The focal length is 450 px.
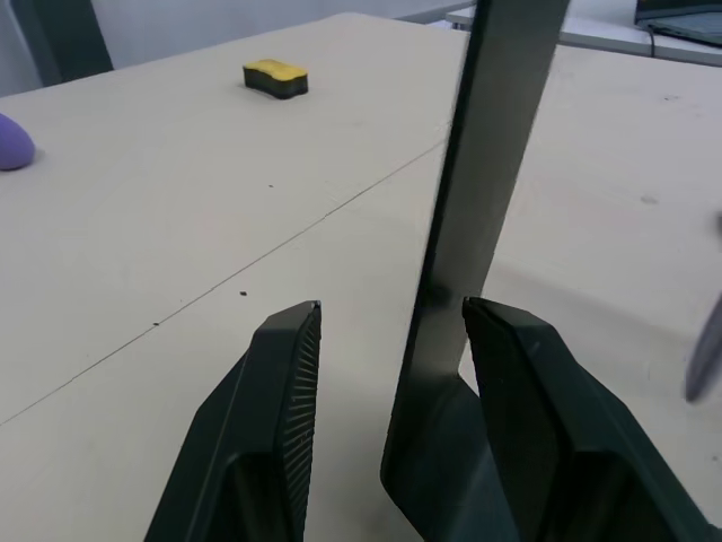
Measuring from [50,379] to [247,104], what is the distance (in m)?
0.346

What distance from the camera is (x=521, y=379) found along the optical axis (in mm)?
69

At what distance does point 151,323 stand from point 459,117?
19.2cm

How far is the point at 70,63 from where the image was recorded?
2.159 ft

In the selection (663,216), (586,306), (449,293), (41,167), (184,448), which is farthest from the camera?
(41,167)

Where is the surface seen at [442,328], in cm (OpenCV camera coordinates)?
(2.0, 1.3, 10.2)

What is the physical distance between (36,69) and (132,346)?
0.687 metres

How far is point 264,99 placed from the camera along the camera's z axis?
468 mm

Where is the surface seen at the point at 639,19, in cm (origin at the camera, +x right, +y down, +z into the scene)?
(49.5, -44.0, 75.5)

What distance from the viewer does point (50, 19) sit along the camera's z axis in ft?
2.030

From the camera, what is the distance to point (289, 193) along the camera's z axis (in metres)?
0.310

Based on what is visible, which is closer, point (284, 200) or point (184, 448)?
point (184, 448)

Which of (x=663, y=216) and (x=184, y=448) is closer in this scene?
(x=184, y=448)

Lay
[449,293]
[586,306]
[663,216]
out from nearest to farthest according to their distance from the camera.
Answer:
1. [449,293]
2. [586,306]
3. [663,216]

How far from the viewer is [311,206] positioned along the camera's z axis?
0.297 metres

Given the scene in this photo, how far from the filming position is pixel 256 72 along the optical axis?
467mm

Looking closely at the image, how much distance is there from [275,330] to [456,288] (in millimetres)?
44

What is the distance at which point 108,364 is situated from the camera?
0.636 ft

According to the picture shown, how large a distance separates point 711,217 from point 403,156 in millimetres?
214

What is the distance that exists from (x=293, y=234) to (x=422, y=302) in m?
0.193

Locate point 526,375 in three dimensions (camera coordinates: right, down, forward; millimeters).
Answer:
(26, 16, 67)

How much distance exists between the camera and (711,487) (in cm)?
14.5
